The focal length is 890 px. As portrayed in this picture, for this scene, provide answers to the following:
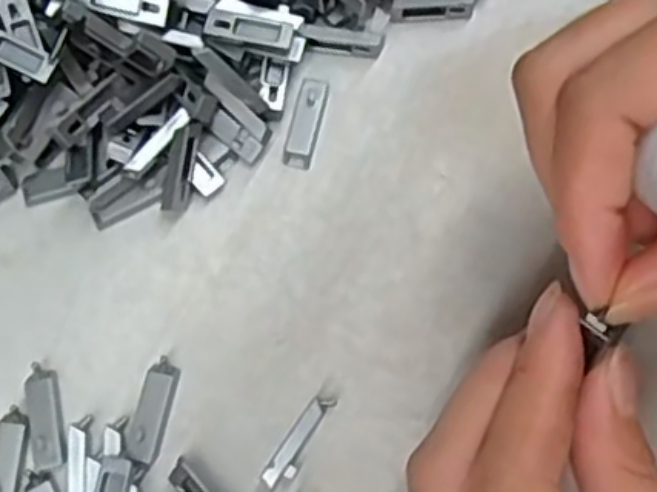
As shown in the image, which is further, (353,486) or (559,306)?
(353,486)

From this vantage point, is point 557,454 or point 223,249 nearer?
point 557,454

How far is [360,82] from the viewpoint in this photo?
256 millimetres

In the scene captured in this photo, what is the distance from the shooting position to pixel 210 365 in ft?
0.77

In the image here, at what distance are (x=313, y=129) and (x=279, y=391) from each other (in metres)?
0.07

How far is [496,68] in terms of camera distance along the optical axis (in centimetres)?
25.6

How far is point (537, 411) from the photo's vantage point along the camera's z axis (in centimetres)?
16.7

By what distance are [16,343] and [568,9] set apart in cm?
18.1

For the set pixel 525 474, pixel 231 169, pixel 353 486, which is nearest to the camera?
pixel 525 474

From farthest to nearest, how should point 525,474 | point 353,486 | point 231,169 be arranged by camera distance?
point 231,169 → point 353,486 → point 525,474

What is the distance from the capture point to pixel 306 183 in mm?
248

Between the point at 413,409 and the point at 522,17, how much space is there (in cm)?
11.8

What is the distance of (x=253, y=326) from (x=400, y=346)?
39 mm

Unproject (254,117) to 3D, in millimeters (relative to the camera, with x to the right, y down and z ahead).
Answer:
(-20, -34, 240)

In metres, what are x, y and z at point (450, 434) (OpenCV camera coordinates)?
(0.025, 0.039, 0.184)

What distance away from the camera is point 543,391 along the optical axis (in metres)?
0.17

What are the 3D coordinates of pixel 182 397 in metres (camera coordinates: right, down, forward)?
(-0.038, 0.040, 0.233)

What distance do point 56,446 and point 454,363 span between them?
10.4 centimetres

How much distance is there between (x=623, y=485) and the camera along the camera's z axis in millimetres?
174

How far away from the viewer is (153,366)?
0.23m

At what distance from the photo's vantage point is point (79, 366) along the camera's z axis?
23.5cm

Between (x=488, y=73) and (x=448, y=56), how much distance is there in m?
0.01

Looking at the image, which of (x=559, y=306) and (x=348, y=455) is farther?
(x=348, y=455)
